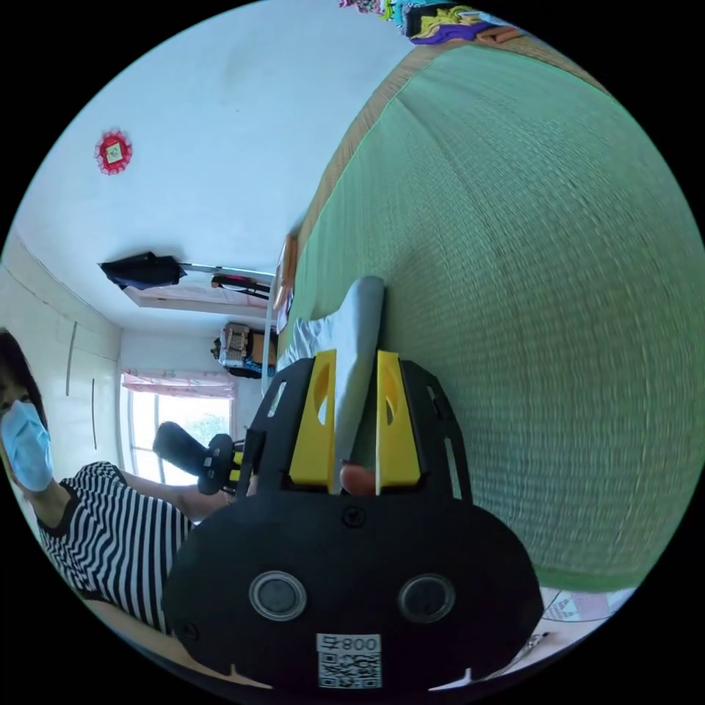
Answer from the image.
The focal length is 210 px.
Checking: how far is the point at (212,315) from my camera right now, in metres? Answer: 2.63 m.
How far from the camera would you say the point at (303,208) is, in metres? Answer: 1.07 m.
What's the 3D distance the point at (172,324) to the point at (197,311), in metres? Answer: 0.97 m.
